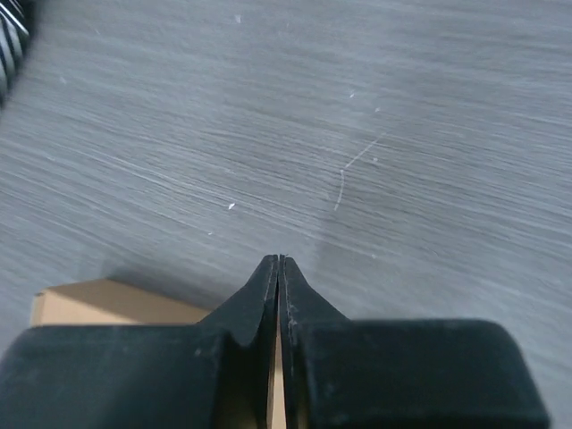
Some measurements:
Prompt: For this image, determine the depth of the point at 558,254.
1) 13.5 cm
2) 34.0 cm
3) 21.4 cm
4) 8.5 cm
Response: 3

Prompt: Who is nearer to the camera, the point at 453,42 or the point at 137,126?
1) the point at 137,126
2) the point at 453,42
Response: 2

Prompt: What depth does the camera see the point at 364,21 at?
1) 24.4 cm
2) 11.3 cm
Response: 1

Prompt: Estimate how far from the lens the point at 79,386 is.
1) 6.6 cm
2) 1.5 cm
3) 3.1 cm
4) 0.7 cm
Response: 3

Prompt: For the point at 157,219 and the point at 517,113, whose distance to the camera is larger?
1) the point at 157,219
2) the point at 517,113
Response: 1

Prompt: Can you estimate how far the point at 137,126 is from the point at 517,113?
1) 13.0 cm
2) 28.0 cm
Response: 2

